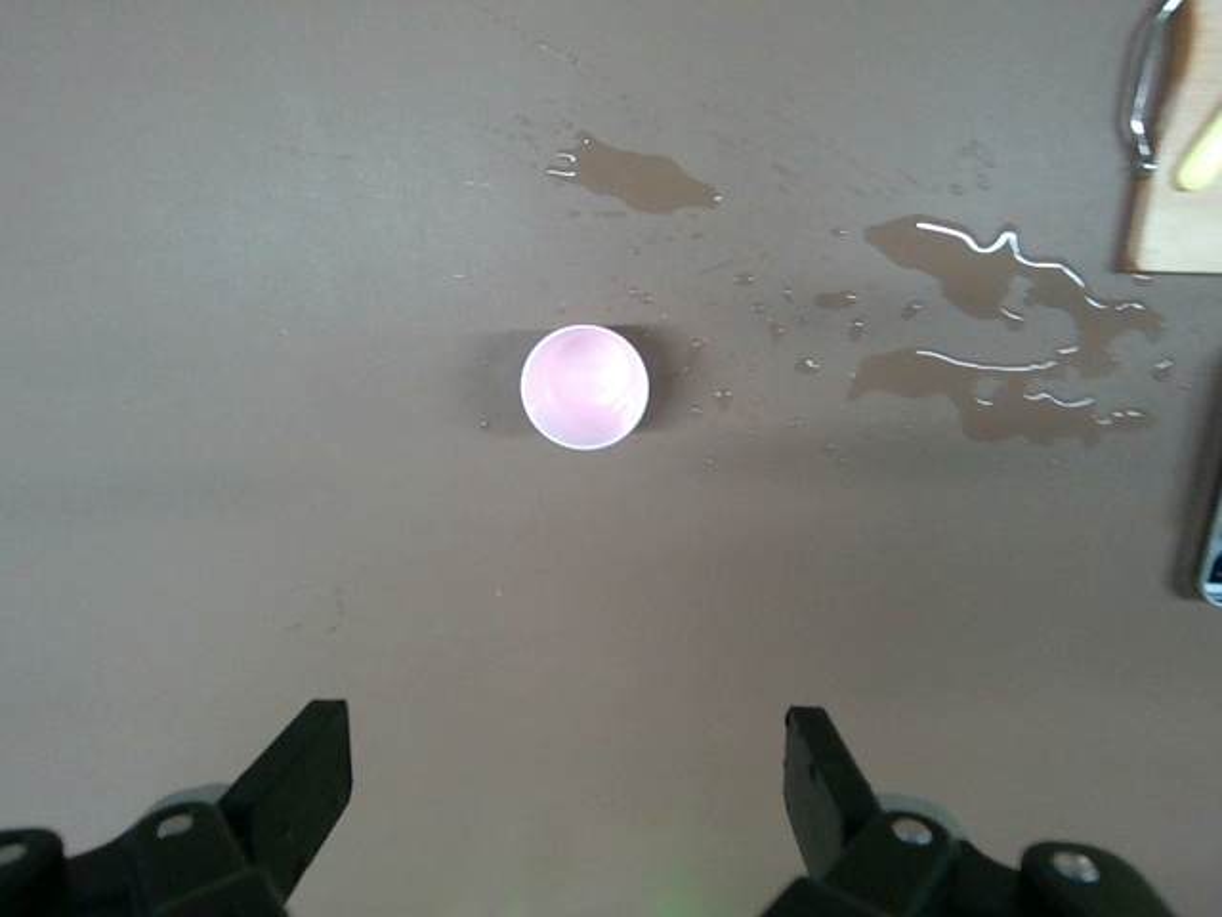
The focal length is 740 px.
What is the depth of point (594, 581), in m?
0.573
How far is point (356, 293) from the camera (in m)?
0.518
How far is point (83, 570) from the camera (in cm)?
58.2
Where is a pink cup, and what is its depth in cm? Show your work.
Pixel: (583, 373)
Opposite edges: (522, 387), (648, 387)
Apparent size = 648 − 522 = 126 px
Physical size ≈ 7.7 cm
Distance = focal length × physical size / apparent size = 740 × 7.7 / 126 = 45.2 cm
